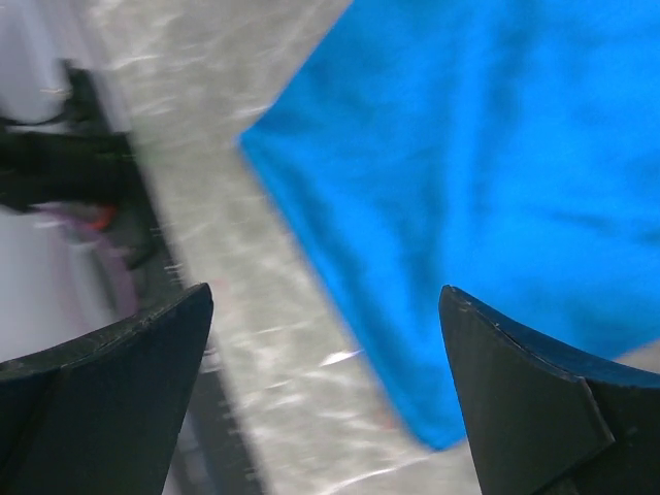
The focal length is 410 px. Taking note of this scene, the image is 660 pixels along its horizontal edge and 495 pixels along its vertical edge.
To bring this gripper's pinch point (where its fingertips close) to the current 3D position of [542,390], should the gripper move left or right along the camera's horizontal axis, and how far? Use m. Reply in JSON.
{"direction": "right", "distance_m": 0.043}

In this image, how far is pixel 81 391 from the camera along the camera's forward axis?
2.98 inches

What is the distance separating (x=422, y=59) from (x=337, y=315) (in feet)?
0.553

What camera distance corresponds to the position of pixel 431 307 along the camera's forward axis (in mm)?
239

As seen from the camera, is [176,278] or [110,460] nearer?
[110,460]

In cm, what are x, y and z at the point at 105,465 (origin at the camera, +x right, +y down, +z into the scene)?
(-4.9, 4.6, 8.4)

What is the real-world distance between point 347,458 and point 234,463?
4.56 inches

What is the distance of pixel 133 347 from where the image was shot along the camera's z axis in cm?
9.4

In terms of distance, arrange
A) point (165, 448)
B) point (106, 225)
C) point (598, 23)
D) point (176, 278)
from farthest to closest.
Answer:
1. point (106, 225)
2. point (176, 278)
3. point (598, 23)
4. point (165, 448)

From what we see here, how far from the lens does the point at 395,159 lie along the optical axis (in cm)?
24.4

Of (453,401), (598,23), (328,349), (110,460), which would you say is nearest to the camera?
(110,460)

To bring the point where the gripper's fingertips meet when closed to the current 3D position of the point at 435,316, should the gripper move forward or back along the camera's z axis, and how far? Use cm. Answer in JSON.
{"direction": "forward", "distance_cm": 8.8}

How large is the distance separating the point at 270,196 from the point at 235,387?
165 millimetres

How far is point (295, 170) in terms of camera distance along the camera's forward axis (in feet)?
0.907

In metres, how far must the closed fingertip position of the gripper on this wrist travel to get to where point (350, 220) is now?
0.118

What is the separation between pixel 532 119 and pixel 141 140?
0.327 metres

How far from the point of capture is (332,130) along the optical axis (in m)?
0.263

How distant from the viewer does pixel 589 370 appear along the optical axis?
0.072 meters

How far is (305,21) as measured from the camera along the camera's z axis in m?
0.272

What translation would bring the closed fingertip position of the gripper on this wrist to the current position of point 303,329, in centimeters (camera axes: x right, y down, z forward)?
(-2.0, 4.3, 14.6)

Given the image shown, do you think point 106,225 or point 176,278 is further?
point 106,225

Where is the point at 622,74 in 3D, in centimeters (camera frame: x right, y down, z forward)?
(13.2, -7.9, 18.6)

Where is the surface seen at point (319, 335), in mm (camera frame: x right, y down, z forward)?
(-13, 64, 288)

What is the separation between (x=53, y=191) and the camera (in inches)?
13.23

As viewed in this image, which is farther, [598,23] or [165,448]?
[598,23]

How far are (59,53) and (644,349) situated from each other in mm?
554

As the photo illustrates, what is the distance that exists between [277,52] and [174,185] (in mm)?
148
